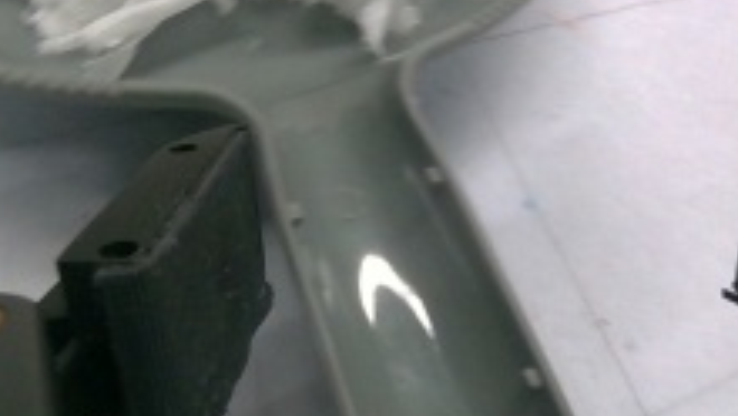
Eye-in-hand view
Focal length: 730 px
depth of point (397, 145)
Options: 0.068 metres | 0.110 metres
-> 0.110 metres
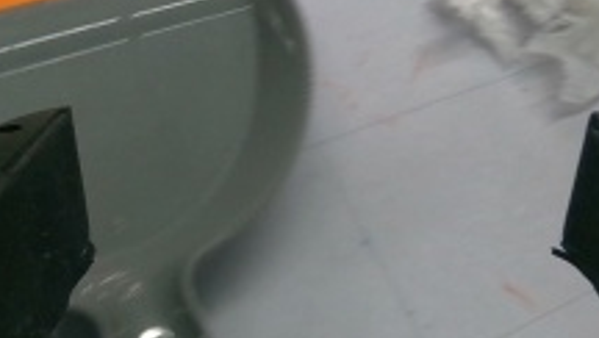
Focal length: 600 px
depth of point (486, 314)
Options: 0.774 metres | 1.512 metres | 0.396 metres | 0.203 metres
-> 0.203 metres
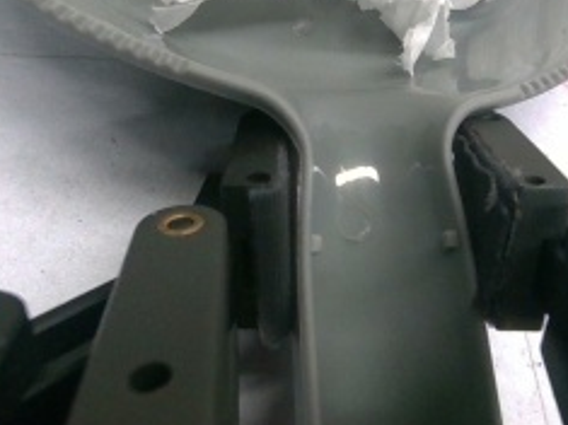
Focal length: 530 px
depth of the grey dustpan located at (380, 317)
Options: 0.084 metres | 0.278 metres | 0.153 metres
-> 0.084 metres
